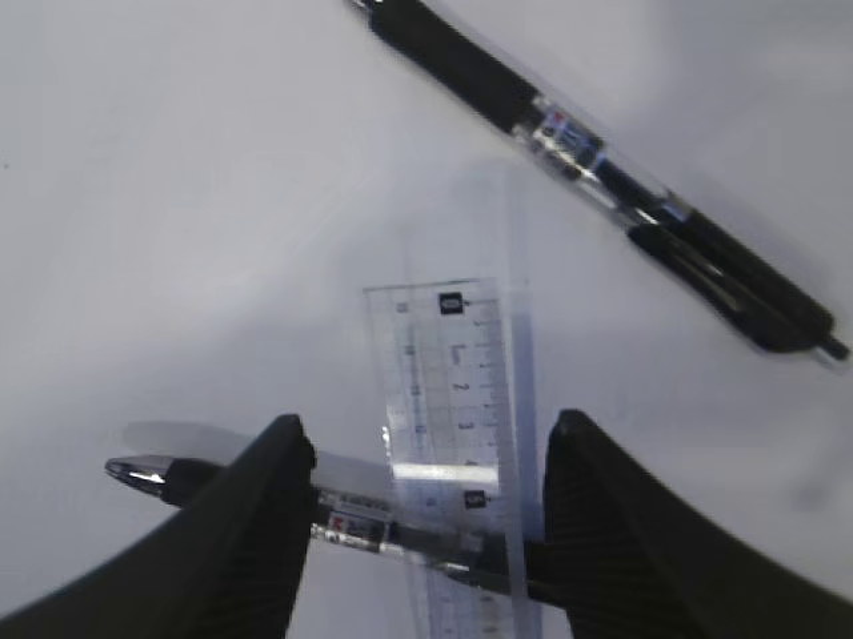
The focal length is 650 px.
To center the gripper's aim on the ruler at (x=451, y=439), which vertical direction in the camera picture?
Go down.
To center the gripper's aim on the pen at (x=333, y=518), which vertical direction in the camera picture?
Go down.
How far should you strafe to line up with the ruler at (x=451, y=439)? (in mm)
Close to 7 mm right.
Depth to the pen at (x=333, y=518), please. (in mm)
Approximately 165 mm.
Tell me the distance from the viewpoint to the ruler at (x=451, y=439). (in mm)
I'd say 153 mm.
How much left-right adjustment before the fingers are lined up with the pen at (x=333, y=518)? (in mm)
Estimate: 22 mm left.
